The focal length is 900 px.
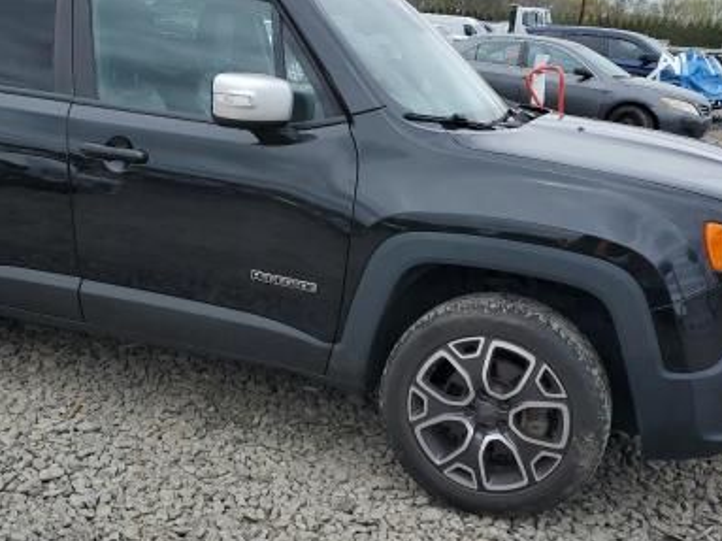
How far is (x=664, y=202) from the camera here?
288cm

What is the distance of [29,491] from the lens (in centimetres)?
306

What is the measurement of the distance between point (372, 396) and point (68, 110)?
1.68 m

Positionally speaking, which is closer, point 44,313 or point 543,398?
point 543,398

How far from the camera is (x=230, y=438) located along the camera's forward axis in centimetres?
353

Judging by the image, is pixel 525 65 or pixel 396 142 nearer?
pixel 396 142

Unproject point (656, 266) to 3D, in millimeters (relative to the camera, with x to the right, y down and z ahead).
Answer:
(903, -12, 2817)

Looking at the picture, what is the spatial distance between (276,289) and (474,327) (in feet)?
2.33

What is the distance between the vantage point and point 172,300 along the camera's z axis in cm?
332

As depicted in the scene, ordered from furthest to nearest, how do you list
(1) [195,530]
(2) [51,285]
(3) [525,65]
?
(3) [525,65]
(2) [51,285]
(1) [195,530]

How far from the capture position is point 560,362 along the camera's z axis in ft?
9.53

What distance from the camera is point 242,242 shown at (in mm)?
3167

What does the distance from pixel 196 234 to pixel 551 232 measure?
1240 mm

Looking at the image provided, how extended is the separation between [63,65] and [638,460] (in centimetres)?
274

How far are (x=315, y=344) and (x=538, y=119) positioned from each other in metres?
1.53

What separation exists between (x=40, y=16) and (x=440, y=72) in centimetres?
162

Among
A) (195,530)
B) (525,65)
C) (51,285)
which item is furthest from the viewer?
(525,65)

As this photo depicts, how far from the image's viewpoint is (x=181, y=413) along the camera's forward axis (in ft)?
12.1

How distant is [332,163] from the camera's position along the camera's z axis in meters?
3.06

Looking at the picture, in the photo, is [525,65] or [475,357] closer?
[475,357]

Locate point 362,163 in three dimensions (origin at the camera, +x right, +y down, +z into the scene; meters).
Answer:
(0.00, -0.36, 3.05)

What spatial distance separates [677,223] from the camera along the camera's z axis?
9.36 feet

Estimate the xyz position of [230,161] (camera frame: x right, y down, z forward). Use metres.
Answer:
(-0.46, -0.39, 3.14)
